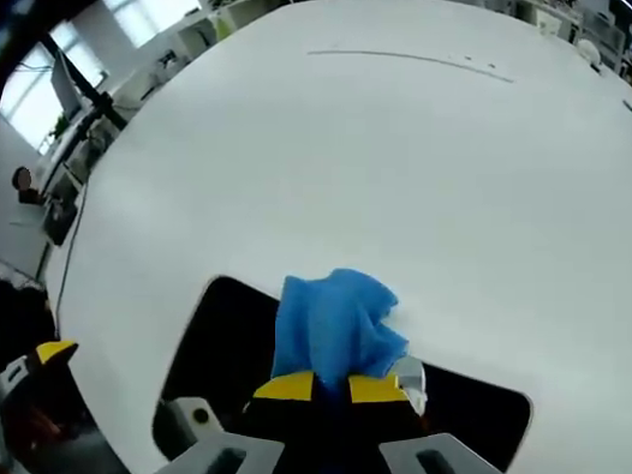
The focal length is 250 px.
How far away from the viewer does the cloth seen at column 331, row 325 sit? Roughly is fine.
0.11m.
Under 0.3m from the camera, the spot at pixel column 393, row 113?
Yes.
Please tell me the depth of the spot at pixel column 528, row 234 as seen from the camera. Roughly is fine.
0.14m.
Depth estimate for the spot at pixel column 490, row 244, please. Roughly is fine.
0.14m.
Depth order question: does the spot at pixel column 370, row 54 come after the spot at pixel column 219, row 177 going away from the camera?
Yes.
